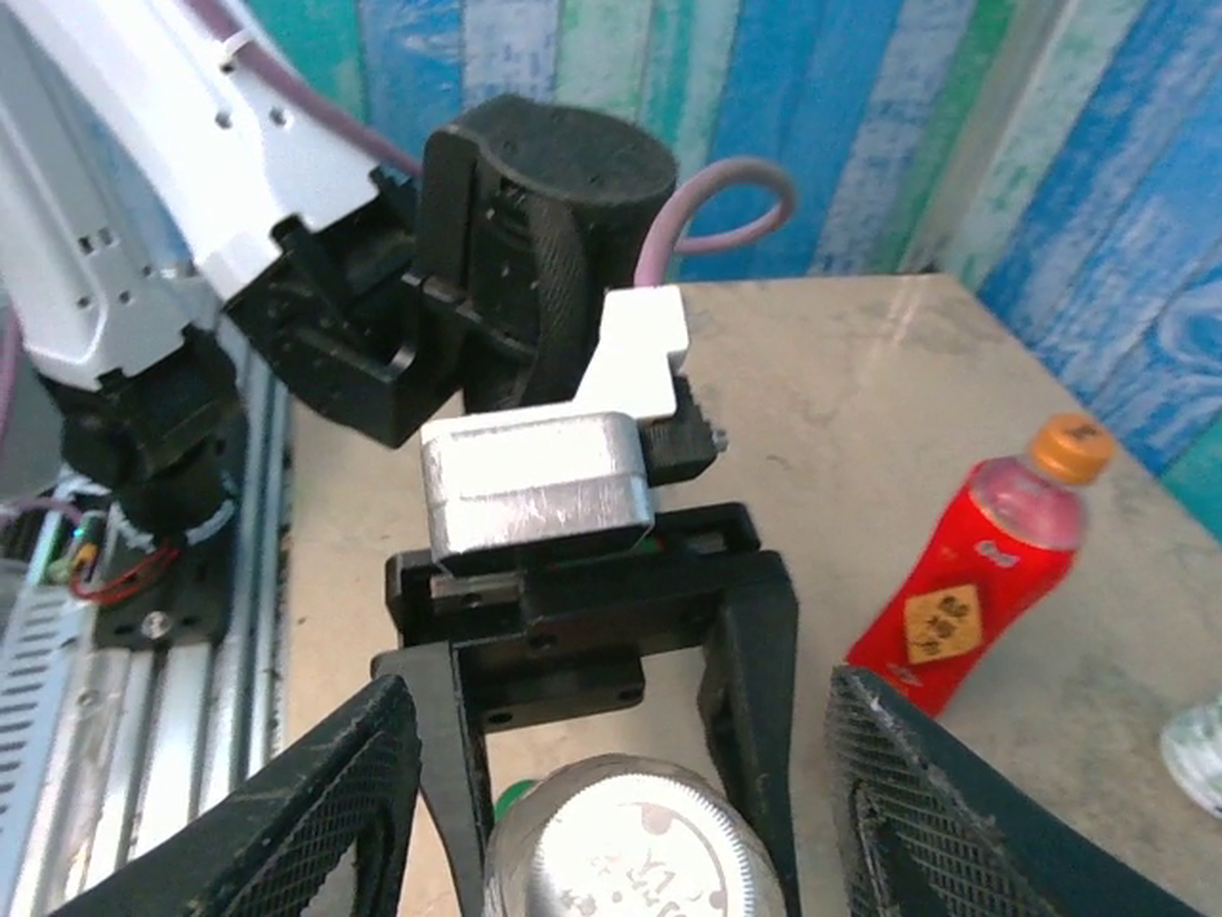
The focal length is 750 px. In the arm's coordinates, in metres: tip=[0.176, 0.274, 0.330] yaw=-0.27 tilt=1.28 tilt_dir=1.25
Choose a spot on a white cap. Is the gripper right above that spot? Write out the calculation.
White cap: at (611, 841)
Spot straight below the gripper: (612, 744)
Error right in the picture ≈ 0.000 m
Error up in the picture ≈ -0.012 m
Picture right, in the arm's axes = (cos(yaw), sin(yaw)) = (cos(-0.27), sin(-0.27)) = (0.964, -0.267)
Picture up, in the arm's axes = (-sin(yaw), cos(yaw)) = (0.267, 0.964)
Move = error right × picture right + error up × picture up = 0.000 × (0.964, -0.267) + (-0.012) × (0.267, 0.964) = (-0.003, -0.012) m
Target = tip + move = (0.176, 0.274) + (-0.003, -0.012) = (0.173, 0.262) m
Length of the move = √((-0.003)² + (-0.012)²) = 0.012 m
Lined up (within 0.02 m)? 0.012 < 0.02, so yes
